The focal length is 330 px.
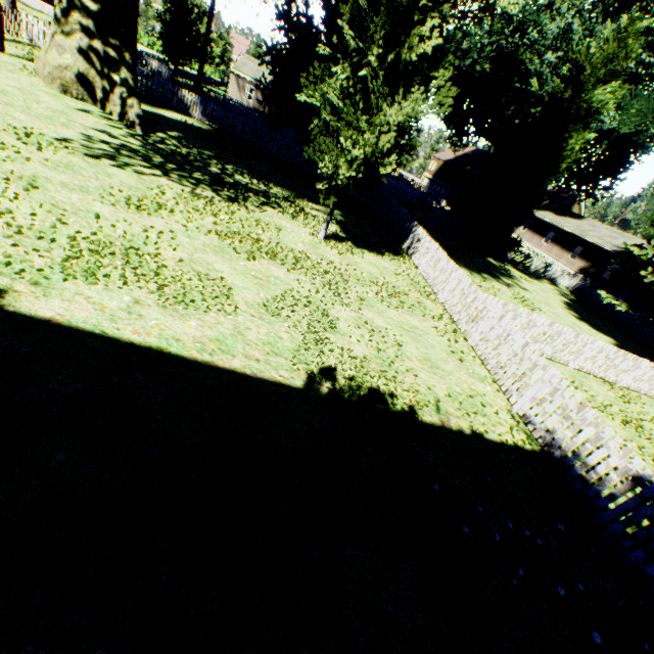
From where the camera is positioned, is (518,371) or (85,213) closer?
(85,213)

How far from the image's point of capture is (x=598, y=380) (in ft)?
39.1

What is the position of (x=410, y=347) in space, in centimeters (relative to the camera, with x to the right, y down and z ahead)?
(200, 50, 786)

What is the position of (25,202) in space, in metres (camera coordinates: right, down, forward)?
(-5.66, -2.33, 6.13)

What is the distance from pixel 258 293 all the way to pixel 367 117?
6314 mm

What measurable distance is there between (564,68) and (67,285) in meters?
32.3

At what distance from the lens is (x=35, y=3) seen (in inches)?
1358

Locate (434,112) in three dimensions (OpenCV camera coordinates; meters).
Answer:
(2.92, -5.81, 8.87)

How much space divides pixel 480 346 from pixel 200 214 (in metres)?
8.56

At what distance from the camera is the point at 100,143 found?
10.4 m

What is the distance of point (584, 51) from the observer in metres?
21.1

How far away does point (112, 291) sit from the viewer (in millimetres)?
5195

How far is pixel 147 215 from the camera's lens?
7770 millimetres

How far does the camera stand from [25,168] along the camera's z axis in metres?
7.14

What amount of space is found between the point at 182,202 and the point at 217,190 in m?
3.25

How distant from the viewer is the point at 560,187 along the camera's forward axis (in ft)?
137

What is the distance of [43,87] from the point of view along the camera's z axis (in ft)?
41.5

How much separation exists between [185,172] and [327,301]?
8.32 metres

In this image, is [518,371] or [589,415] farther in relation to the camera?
[518,371]

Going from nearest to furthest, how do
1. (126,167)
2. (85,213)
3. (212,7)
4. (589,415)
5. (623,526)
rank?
(623,526) → (589,415) → (85,213) → (126,167) → (212,7)

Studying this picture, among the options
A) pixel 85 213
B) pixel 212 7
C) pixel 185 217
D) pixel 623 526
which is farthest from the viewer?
pixel 212 7

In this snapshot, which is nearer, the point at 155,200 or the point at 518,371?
the point at 518,371

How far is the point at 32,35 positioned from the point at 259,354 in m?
25.8
